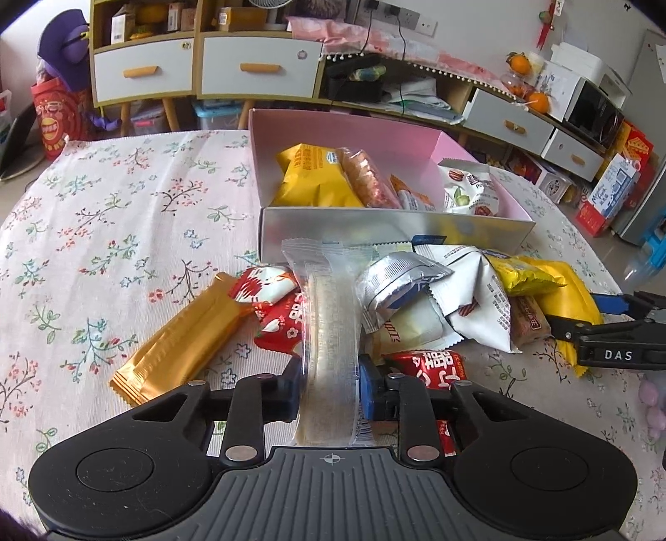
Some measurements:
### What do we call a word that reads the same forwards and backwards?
A palindrome

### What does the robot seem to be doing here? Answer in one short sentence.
It seems to be sorting packaged snacks between the table and an open box.

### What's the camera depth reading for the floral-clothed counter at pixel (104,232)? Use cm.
About 20.7 cm

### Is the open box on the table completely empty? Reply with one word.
No

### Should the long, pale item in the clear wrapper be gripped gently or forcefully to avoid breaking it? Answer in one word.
Gently

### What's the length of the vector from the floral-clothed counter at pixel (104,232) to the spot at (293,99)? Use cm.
About 88.6 cm

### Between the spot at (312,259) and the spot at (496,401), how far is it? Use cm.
About 12.4 cm

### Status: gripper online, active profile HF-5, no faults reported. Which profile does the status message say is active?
HF-5

